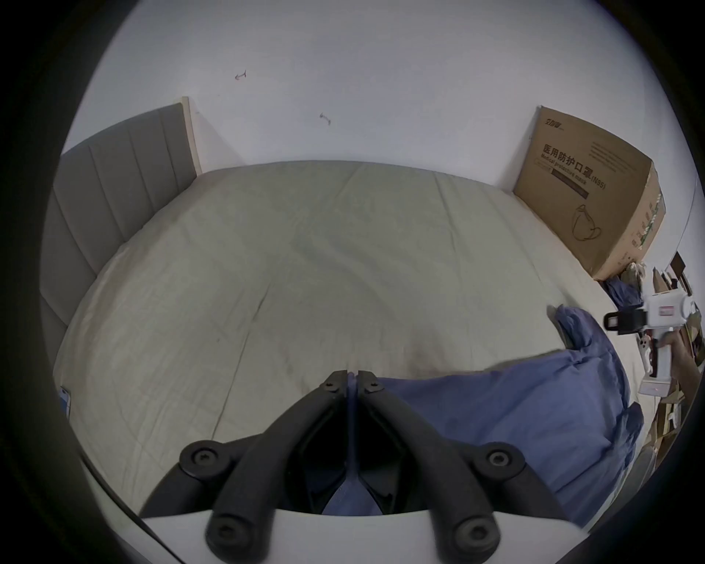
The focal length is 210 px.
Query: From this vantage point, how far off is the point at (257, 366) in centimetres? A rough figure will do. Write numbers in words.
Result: Twenty centimetres.
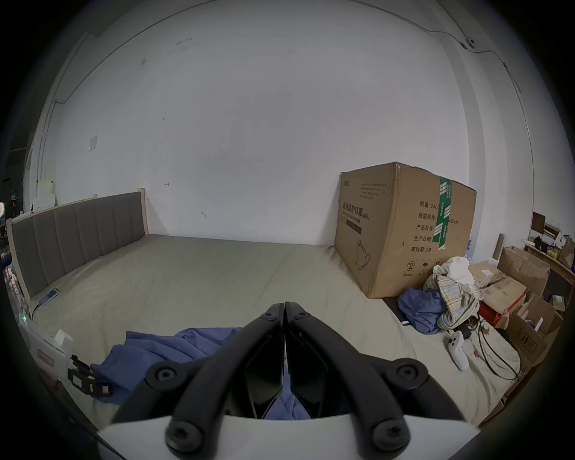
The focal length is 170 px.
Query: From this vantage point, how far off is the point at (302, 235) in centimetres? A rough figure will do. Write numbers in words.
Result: One hundred fifteen centimetres.
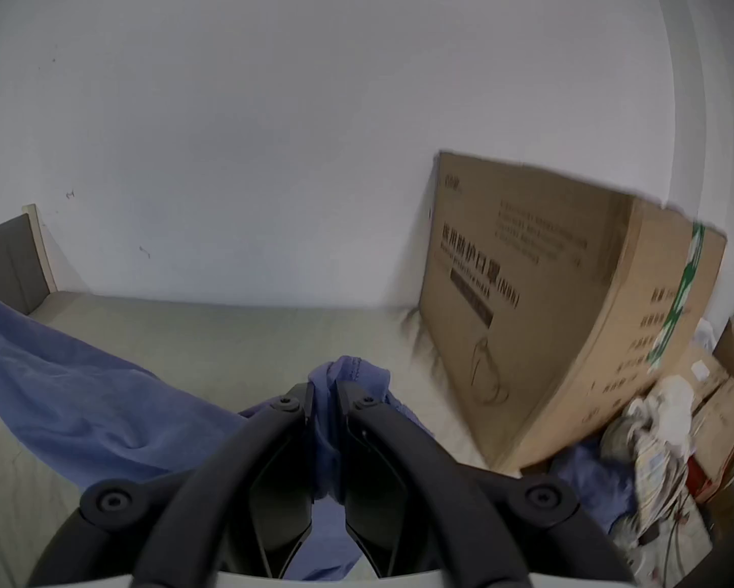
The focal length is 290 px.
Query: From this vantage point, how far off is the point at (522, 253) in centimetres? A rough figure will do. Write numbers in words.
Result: Forty-two centimetres.
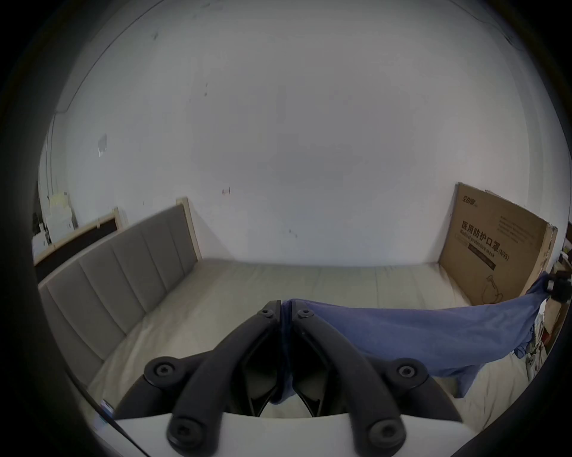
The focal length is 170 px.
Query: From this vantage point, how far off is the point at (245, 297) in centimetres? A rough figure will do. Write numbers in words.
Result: Sixty-five centimetres.
